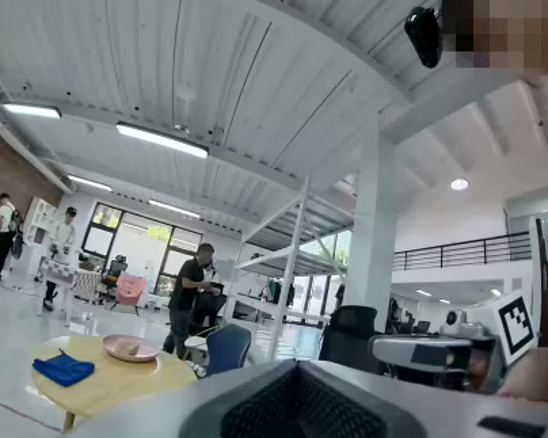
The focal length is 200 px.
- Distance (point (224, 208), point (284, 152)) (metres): 2.4
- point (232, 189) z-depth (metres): 4.1
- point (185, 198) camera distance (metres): 4.5
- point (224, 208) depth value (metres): 4.8
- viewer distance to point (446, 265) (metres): 5.6
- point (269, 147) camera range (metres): 2.8
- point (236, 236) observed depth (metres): 6.1
